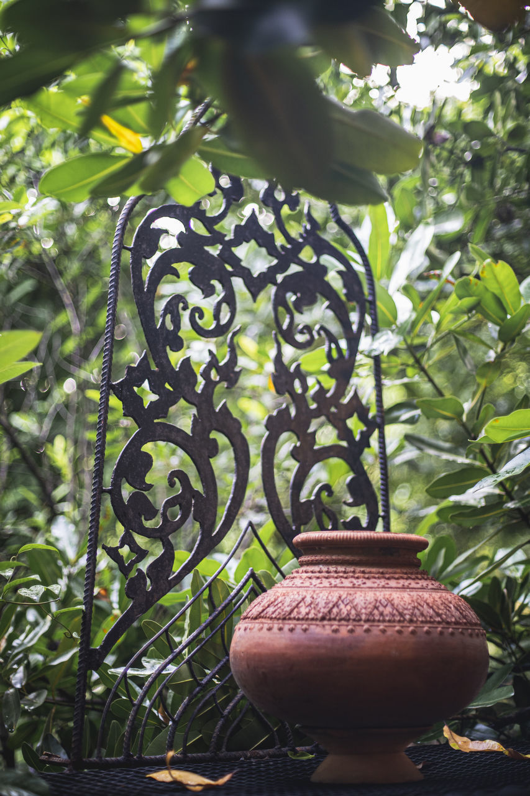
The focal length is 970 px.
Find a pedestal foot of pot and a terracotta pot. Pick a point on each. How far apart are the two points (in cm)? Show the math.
Pedestal foot of pot: at (365, 755), depth: about 89.5 cm
Terracotta pot: at (361, 653), depth: about 85.3 cm
Difference in the image plane: about 10.6 cm
Depth difference = 89.5 - 85.3 = 4.2 cm
Straight-line distance = sqrt(difference in the image plane^2 + depth difference^2) = sqrt(10.6^2 + 4.2^2) = 11.4 cm
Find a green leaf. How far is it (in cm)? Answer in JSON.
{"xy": [278, 114], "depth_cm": 54.9}
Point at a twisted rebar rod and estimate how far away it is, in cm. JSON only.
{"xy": [99, 474], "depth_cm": 100.5}
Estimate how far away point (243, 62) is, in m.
0.545
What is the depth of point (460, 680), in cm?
88.0
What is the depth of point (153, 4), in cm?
55.6
